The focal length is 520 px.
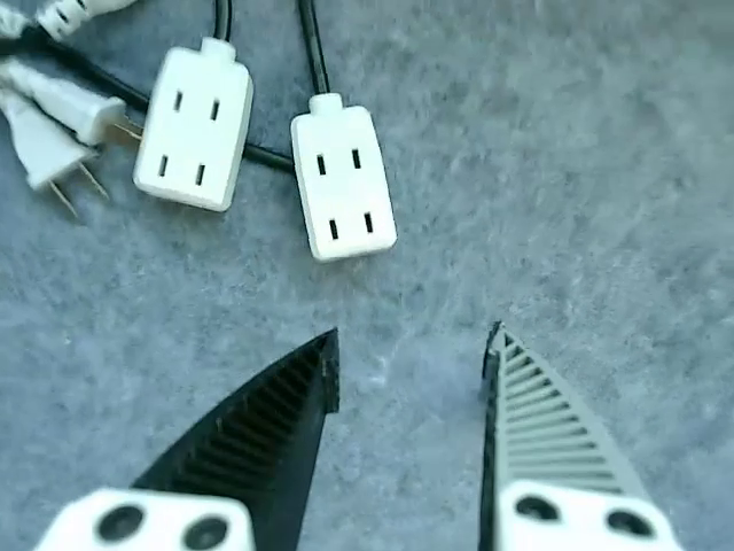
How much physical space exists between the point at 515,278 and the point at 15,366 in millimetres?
197

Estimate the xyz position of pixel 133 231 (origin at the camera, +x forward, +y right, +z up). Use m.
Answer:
(0.195, -0.087, 0.016)

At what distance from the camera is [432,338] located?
20.6 centimetres

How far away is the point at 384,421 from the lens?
0.21 meters

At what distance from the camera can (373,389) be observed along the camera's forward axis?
20.9 cm

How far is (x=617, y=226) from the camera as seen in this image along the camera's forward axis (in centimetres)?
20.3

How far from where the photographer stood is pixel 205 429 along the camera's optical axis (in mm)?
95

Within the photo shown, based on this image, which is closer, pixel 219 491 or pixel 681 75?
pixel 219 491

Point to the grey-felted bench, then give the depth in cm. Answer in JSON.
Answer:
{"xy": [595, 172], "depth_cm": 19.9}

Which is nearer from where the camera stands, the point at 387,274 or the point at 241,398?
the point at 241,398

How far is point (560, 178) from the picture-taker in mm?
199

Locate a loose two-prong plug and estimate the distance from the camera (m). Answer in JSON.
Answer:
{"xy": [82, 108], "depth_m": 0.169}

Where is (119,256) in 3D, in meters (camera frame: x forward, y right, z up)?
(0.196, -0.093, 0.007)

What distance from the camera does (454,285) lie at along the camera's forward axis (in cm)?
20.3

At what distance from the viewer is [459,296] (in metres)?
0.20

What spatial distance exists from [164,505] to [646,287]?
0.641 feet

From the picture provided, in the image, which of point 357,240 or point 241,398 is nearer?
point 241,398

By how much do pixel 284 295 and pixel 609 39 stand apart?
0.507ft

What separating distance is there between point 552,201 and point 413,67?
7.3cm
